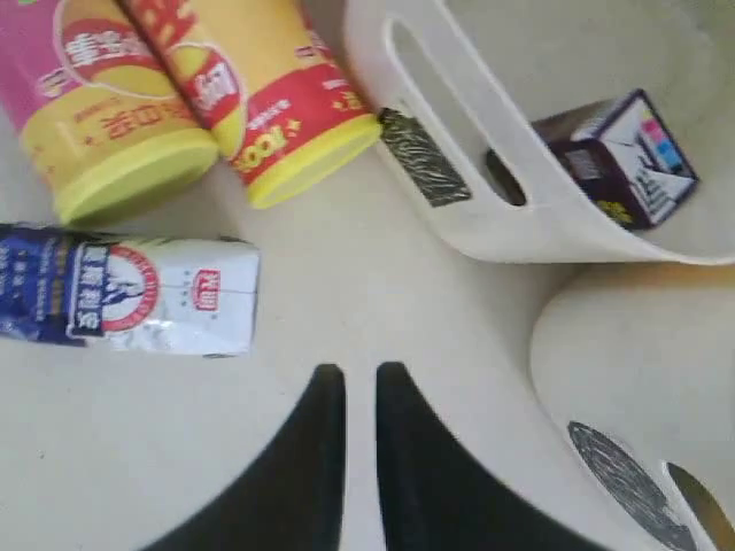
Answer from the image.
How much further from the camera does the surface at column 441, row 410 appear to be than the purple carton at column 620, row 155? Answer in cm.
about 7 centimetres
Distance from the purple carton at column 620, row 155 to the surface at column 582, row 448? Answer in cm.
about 15 centimetres
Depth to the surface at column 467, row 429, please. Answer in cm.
about 30 centimetres
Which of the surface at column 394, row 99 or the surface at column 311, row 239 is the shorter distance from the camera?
the surface at column 394, row 99
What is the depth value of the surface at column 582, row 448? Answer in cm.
about 29 centimetres
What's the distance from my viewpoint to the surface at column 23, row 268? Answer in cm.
about 22 centimetres
